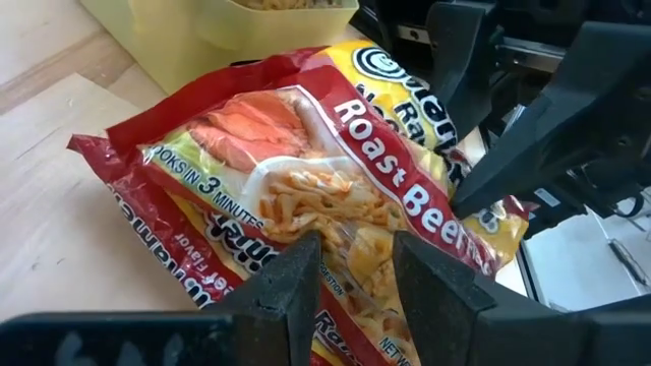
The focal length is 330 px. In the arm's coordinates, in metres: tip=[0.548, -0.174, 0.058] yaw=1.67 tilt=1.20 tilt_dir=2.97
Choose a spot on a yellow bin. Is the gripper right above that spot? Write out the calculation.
Yellow bin: at (254, 20)
Going straight down, the gripper lands at: (358, 243)
Gap right in the picture ≈ -0.057 m
Gap up in the picture ≈ 0.081 m
Picture right, in the arm's axes = (cos(yaw), sin(yaw)) = (cos(1.67), sin(1.67)) = (-0.099, 0.995)
Picture up, in the arm's axes = (-sin(yaw), cos(yaw)) = (-0.995, -0.099)
Move = gap right * picture right + gap up * picture up = -0.057 * (-0.099, 0.995) + 0.081 * (-0.995, -0.099) = (-0.075, -0.065) m
Goal = tip + move = (0.548, -0.174) + (-0.075, -0.065) = (0.473, -0.239) m
Length of the move = sqrt((-0.075)^2 + (-0.065)^2) = 0.099 m
Lined up (within 0.02 m)? 0.099 >= 0.02, so no
